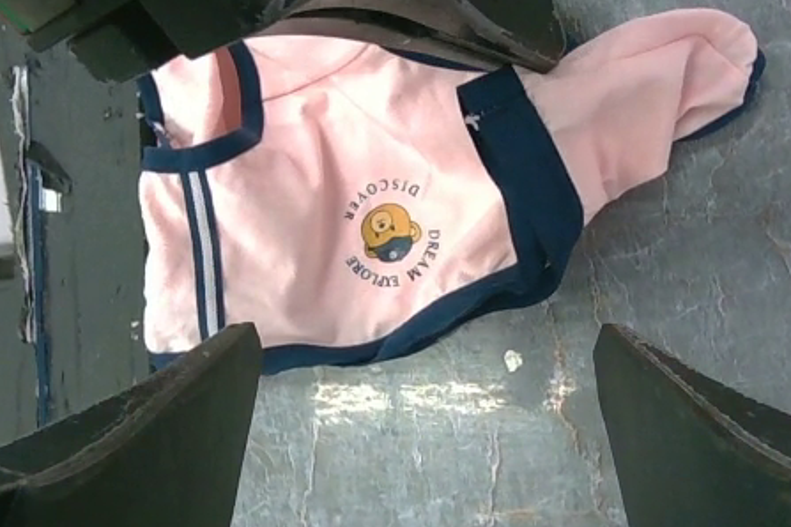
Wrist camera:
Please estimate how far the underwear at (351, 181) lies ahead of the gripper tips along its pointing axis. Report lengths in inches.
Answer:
Roughly 4.3 inches.
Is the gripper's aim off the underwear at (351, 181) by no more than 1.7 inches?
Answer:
Nope.
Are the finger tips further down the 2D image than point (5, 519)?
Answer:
Nope.
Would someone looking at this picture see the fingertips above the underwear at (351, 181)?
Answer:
Nope.
